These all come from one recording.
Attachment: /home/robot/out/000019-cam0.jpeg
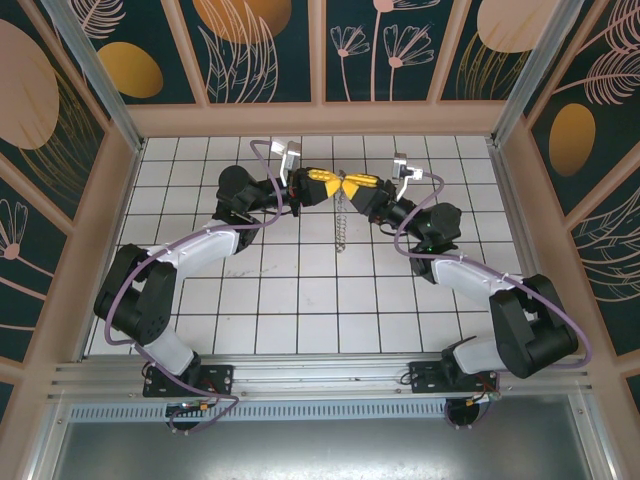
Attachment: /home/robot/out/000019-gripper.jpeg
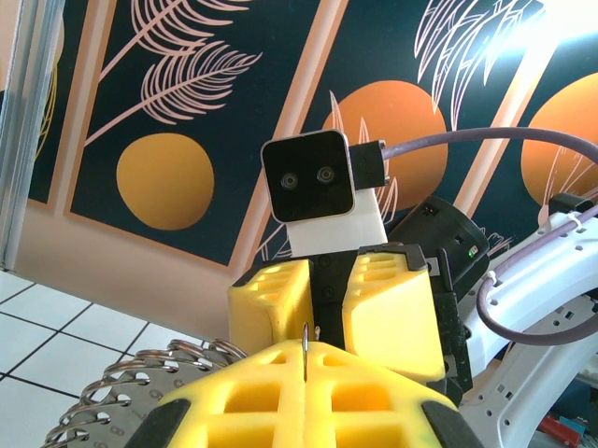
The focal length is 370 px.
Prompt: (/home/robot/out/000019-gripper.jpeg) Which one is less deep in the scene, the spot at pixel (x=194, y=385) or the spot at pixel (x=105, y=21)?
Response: The closer one is the spot at pixel (x=194, y=385).

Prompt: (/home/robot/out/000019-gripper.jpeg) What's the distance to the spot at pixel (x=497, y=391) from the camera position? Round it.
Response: Somewhere near 0.40 meters.

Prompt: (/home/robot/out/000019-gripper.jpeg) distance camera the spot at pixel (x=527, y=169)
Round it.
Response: It's about 0.66 meters away.

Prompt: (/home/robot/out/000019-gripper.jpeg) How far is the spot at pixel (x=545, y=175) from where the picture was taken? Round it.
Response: It's about 0.67 meters away.

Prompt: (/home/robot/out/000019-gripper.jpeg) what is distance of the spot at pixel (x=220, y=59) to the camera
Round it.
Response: Somewhere near 0.61 meters.

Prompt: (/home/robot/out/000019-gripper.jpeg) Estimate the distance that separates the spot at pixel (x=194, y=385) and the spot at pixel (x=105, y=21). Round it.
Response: Looks like 0.71 meters.

